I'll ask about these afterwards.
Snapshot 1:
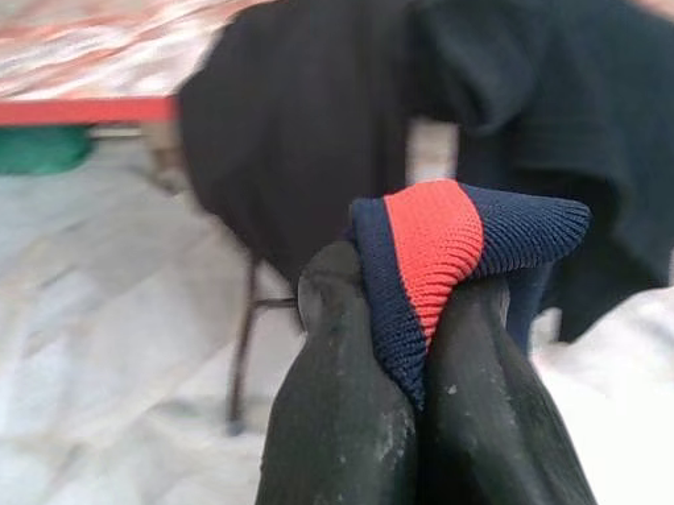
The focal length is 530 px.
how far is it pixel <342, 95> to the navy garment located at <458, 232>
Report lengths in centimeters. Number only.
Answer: 18.2
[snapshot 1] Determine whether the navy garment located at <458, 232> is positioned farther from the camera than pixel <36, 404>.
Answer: No.
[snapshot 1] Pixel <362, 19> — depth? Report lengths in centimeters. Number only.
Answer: 23.3
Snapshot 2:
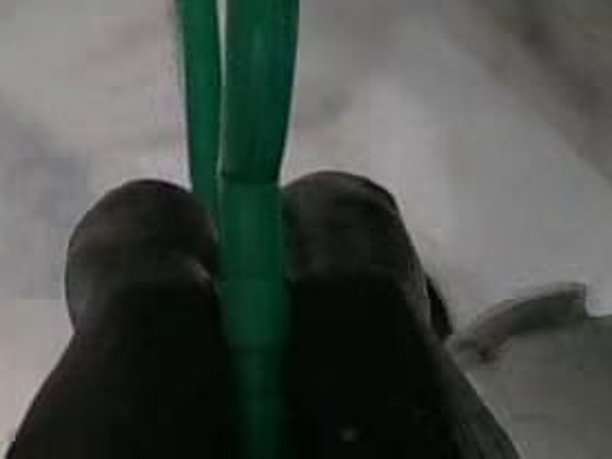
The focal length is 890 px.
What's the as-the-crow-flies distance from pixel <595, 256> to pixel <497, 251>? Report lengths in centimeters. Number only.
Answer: 6.2
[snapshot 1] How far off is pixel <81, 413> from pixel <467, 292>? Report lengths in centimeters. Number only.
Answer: 106.8
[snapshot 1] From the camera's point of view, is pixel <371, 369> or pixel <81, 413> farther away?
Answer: pixel <81, 413>
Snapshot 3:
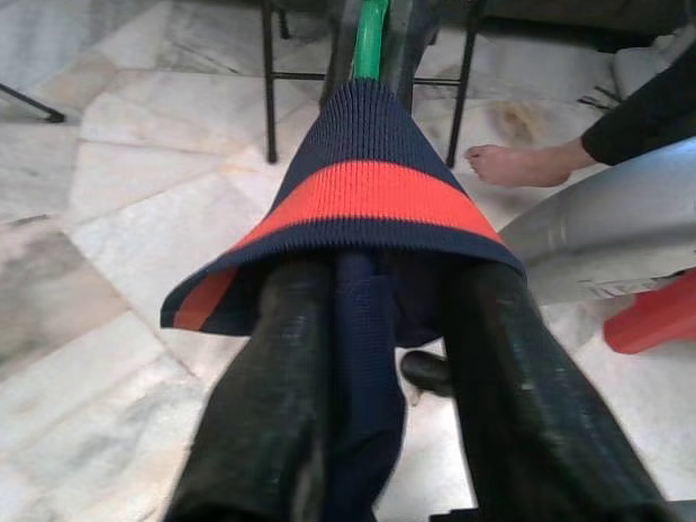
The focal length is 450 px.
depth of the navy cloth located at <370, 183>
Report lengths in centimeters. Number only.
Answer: 8.4
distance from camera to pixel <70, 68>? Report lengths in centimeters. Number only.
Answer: 109.4
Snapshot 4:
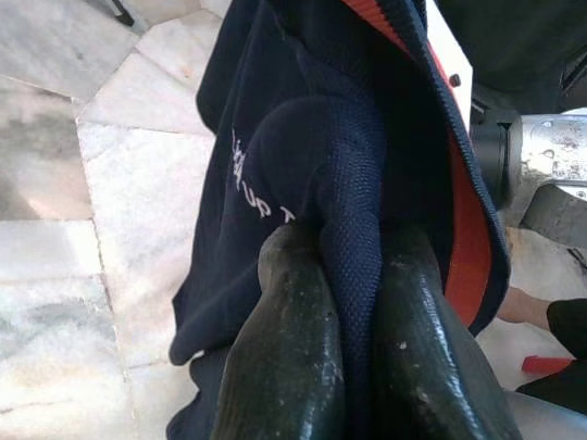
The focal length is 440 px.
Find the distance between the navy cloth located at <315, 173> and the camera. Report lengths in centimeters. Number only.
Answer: 8.7
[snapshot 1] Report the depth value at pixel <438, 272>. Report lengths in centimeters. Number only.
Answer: 7.3
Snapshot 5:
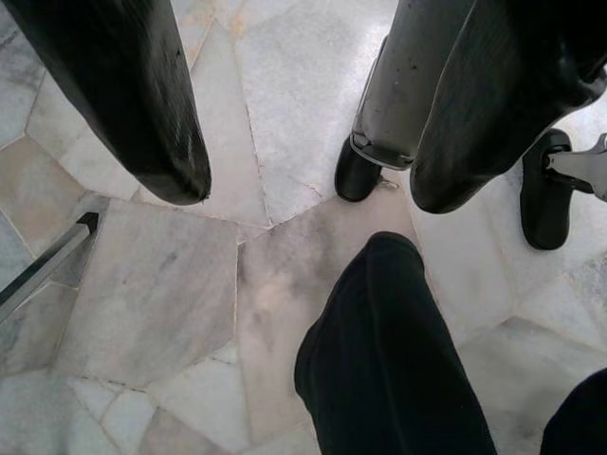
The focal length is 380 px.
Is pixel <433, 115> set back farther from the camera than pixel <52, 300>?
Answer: No.
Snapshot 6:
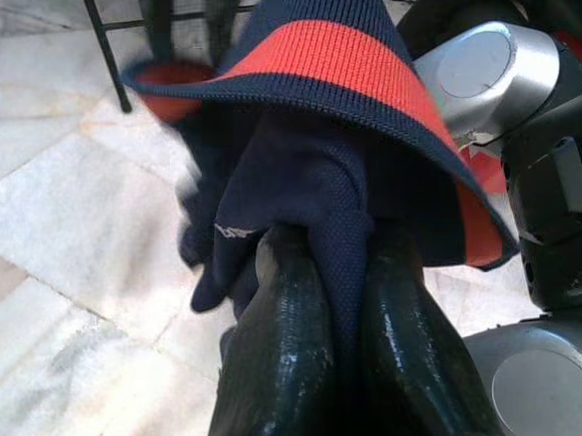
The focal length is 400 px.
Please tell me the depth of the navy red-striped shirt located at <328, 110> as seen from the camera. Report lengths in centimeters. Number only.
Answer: 7.1
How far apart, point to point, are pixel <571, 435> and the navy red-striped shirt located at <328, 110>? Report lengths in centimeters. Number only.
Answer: 24.5
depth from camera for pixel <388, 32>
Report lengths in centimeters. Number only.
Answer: 9.0
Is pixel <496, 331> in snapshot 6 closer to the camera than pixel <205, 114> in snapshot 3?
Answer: Yes.
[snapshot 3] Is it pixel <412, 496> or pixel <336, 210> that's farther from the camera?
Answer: pixel <412, 496>
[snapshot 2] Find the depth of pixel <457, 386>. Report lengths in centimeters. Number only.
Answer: 7.1
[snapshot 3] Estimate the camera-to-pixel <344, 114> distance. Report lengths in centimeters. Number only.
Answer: 10.6
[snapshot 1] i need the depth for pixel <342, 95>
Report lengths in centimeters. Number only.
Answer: 24.4
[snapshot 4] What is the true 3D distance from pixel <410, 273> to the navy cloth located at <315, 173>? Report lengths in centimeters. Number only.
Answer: 3.0
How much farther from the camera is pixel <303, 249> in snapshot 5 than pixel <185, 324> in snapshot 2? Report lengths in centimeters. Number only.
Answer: 55.0
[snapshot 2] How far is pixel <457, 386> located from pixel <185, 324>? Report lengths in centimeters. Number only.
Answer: 2.1
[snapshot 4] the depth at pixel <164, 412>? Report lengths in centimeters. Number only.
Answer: 74.2
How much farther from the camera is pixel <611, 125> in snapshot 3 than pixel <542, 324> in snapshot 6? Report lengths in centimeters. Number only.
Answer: 43.0
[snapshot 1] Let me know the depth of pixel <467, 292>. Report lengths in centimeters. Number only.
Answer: 7.3
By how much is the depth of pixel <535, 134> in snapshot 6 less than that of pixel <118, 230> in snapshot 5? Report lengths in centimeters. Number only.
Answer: 37.9
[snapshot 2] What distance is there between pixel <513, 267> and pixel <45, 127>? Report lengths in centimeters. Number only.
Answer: 32.6
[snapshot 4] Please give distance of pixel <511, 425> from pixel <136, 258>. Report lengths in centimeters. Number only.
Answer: 84.9
